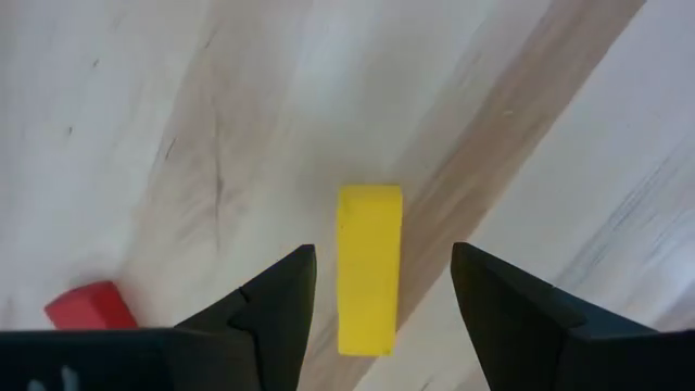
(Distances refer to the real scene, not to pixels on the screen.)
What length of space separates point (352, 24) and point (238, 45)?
0.142ft

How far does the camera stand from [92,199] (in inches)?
6.11

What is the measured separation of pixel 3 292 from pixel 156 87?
0.14 metres

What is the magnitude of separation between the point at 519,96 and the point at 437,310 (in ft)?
0.32

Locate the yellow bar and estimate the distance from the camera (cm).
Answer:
(369, 267), 12.9 cm

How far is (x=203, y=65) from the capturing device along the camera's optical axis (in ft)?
0.44

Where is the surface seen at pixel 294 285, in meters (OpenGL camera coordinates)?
(-0.013, -0.020, -0.080)

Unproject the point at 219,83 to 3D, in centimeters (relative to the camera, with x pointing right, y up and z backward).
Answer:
(-5.1, 4.5, -13.6)

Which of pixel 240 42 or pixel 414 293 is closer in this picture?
pixel 240 42

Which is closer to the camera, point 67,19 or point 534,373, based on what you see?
point 534,373

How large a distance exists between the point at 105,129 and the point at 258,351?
132 millimetres

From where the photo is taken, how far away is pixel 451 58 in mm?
128

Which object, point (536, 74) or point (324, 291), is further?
point (324, 291)

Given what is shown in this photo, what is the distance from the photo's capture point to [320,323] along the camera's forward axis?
16.9cm

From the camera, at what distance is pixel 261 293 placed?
0.236ft

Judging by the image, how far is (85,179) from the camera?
0.500 ft

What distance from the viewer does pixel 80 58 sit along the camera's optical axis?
0.14 meters

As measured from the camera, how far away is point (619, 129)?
132mm
